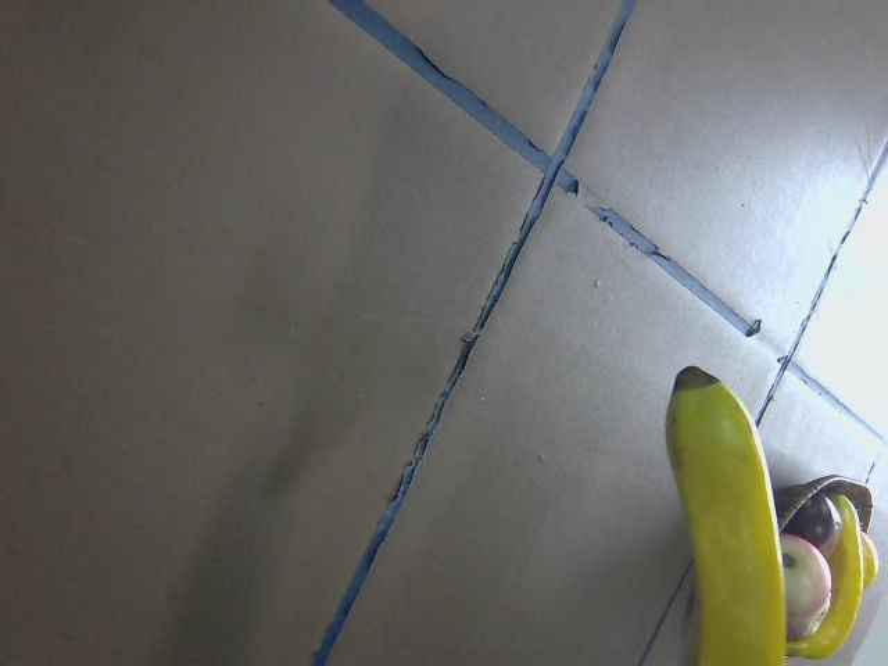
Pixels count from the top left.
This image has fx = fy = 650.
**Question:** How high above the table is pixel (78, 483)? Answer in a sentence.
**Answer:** Its height is 0 mm.

